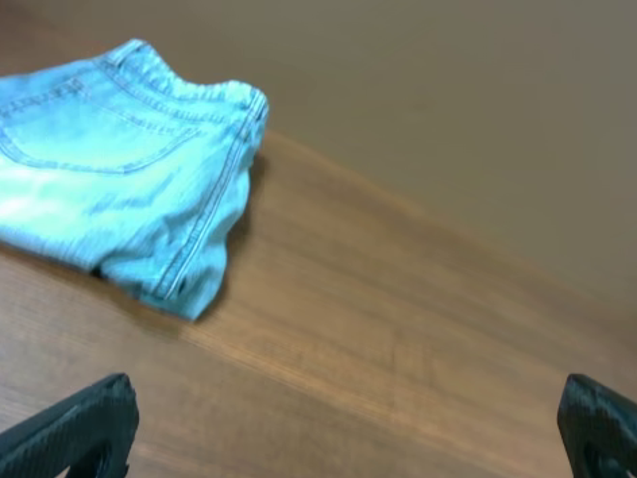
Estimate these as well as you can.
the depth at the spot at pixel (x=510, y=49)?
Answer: 49.2 centimetres
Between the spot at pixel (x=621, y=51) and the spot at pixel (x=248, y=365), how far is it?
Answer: 52.1 centimetres
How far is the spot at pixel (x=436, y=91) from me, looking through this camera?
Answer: 53.3 centimetres
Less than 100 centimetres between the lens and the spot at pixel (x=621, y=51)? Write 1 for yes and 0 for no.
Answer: 1
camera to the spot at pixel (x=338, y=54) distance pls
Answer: 53.4 centimetres
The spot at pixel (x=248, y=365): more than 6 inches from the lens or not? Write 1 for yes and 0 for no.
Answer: 1
